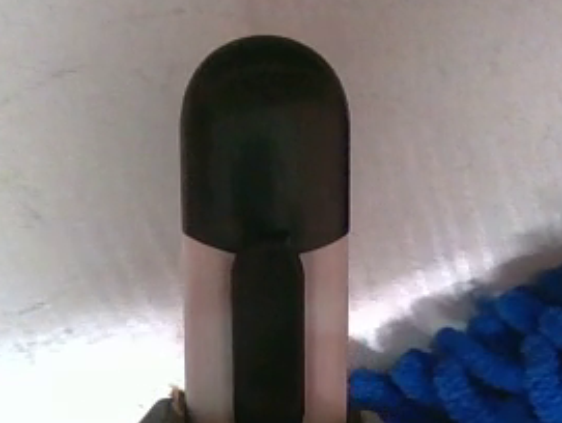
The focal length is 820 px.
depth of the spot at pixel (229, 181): 12.8 cm
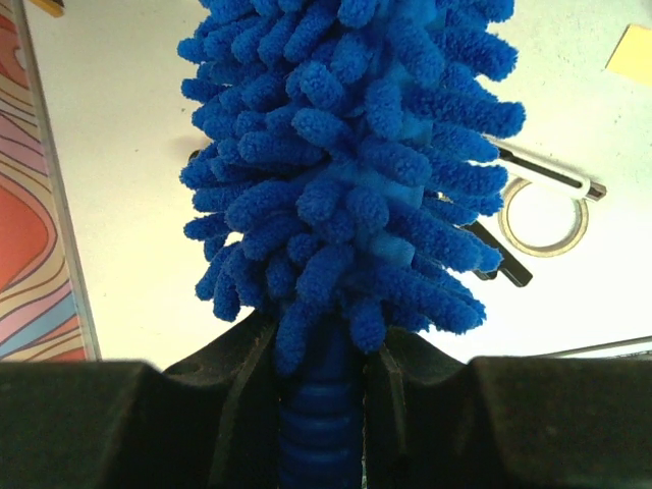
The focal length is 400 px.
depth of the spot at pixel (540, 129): 44.8 cm
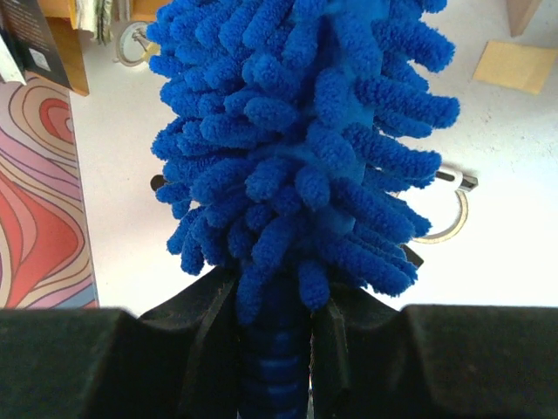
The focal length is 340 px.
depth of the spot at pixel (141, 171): 60.4 cm
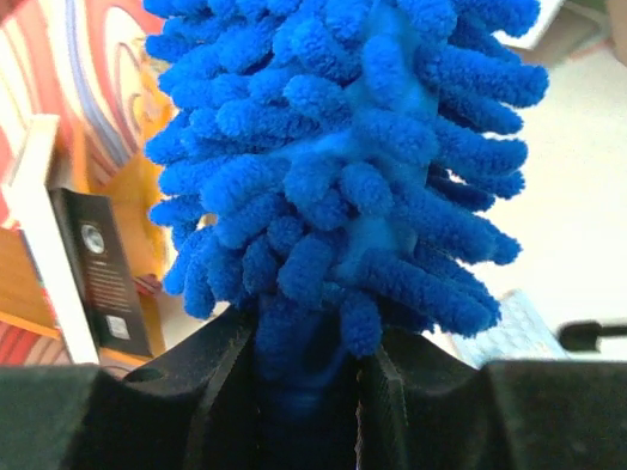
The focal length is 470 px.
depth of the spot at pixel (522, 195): 50.9 cm
